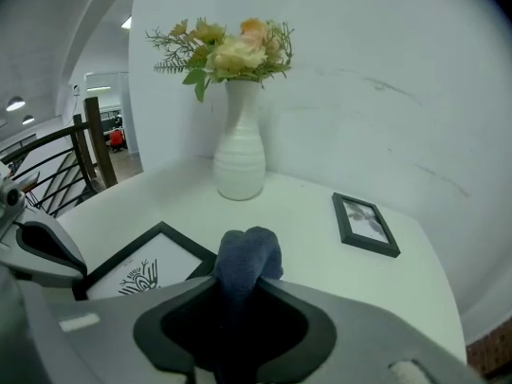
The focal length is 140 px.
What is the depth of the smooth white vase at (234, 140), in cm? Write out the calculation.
Physical size ≈ 7.2 cm
Endpoints: (219, 140), (262, 140)
Size in the image = 262 − 219 = 43 px
Depth = focal length × physical size ÷ size in the image = 140 × 7.2 ÷ 43 = 23.4 cm
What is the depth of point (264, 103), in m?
0.33
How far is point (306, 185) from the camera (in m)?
0.35
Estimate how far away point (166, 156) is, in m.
0.60
